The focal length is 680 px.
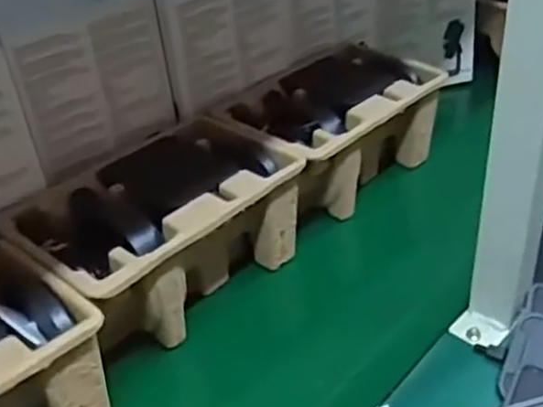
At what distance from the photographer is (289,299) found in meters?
0.645

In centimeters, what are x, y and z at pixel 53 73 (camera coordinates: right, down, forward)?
(-18.3, -10.9, 58.5)

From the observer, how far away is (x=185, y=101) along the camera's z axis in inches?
26.76

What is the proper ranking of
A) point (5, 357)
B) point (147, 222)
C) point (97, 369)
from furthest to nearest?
1. point (147, 222)
2. point (97, 369)
3. point (5, 357)

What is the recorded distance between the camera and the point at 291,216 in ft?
2.032

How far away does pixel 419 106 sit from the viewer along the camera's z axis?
72.8 centimetres

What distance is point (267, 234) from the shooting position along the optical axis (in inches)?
24.32

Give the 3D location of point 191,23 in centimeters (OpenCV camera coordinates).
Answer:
(-7.4, -16.8, 63.8)

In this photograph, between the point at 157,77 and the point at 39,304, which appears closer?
the point at 39,304

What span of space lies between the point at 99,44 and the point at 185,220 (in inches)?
7.38

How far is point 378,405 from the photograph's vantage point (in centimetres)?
49.7

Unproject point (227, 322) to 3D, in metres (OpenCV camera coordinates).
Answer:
(-0.039, 0.107, 0.616)

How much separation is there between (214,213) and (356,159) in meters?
0.186

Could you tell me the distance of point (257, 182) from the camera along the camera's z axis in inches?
22.43

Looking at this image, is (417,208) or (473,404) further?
(417,208)

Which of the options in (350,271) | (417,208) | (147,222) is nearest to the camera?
(147,222)

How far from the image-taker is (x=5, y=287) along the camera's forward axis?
0.528m

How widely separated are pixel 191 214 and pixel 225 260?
3.65 inches

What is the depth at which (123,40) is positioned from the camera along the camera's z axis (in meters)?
0.619

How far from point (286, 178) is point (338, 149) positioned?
0.066 metres

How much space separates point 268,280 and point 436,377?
192 millimetres

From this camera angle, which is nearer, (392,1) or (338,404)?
(338,404)

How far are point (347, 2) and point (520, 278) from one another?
0.412 meters
